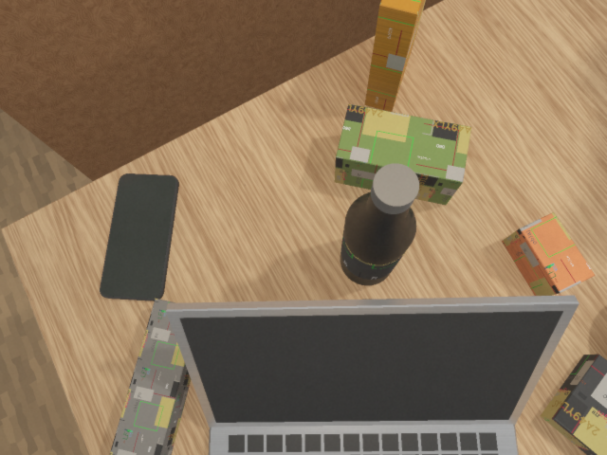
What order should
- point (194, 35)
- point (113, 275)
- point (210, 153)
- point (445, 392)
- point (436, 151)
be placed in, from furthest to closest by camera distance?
point (194, 35) > point (210, 153) > point (113, 275) > point (436, 151) > point (445, 392)

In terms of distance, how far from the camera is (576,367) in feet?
1.617

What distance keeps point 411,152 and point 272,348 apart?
0.243m

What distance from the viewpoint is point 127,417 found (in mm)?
462

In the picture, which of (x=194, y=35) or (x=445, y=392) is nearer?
(x=445, y=392)

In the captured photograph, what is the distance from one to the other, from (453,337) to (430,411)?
0.390 ft

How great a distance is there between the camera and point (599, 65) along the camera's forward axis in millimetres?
590

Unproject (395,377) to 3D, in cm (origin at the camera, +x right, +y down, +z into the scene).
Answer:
(8.0, 13.1, 41.8)

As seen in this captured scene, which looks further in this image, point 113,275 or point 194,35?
point 194,35

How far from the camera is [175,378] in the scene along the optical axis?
47.0 centimetres

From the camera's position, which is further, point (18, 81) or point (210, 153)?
point (18, 81)

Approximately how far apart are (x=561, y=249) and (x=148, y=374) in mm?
425

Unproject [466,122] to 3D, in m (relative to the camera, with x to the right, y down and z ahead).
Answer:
(0.195, -0.126, 0.577)

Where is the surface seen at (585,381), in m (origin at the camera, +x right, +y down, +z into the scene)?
(0.272, 0.148, 0.464)

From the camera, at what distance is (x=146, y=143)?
1106 millimetres

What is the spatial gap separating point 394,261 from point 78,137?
2.611 feet

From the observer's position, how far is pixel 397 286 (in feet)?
1.729

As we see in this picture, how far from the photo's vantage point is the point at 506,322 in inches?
14.36

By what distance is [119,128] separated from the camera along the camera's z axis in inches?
39.74

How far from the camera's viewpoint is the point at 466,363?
1.319 feet

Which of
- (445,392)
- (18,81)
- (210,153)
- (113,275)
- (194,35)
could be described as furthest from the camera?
(194,35)

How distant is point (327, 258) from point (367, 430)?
7.16 inches

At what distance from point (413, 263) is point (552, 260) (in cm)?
13.7
